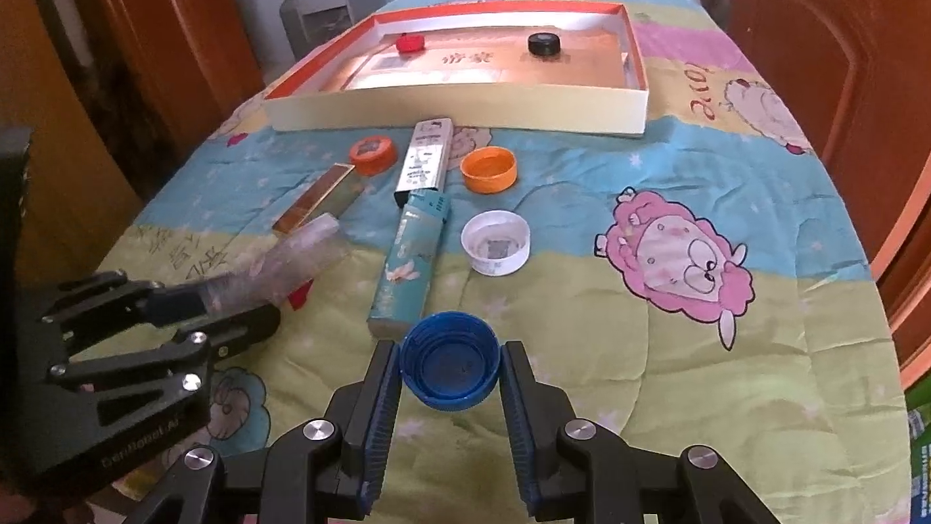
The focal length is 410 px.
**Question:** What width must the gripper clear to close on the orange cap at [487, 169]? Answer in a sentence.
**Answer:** To grasp the orange cap at [487, 169], the gripper must open about 3.0 cm.

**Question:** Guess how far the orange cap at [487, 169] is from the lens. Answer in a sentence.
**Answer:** By my estimate, the orange cap at [487, 169] is 22.2 cm from the camera.

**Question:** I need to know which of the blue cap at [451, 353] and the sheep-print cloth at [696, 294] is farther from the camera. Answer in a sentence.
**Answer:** For the blue cap at [451, 353] versus the sheep-print cloth at [696, 294], the deeper object is the sheep-print cloth.

